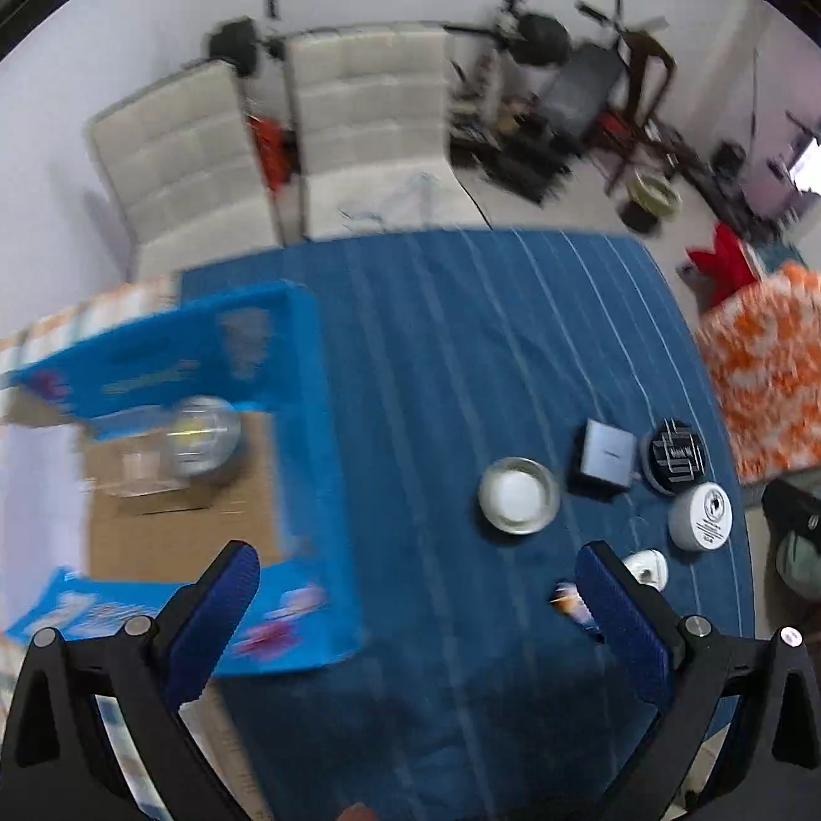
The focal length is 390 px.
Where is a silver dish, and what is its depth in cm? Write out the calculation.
Pixel: (518, 494)
Edges: (519, 457), (519, 535)
Span in pixels = 535 - 457 = 78 px
Real span ≈ 6.7 cm
Depth = focal length · real span / span in pixels = 390 · 6.7 / 78 = 33.5 cm
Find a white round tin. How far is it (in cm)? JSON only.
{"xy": [701, 515], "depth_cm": 30.1}
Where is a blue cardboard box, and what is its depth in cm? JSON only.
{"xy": [312, 405], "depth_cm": 23.3}
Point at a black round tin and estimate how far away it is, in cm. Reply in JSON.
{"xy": [675, 452], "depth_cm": 33.0}
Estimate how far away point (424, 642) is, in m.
0.291
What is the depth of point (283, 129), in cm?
135.1
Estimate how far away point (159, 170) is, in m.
0.644
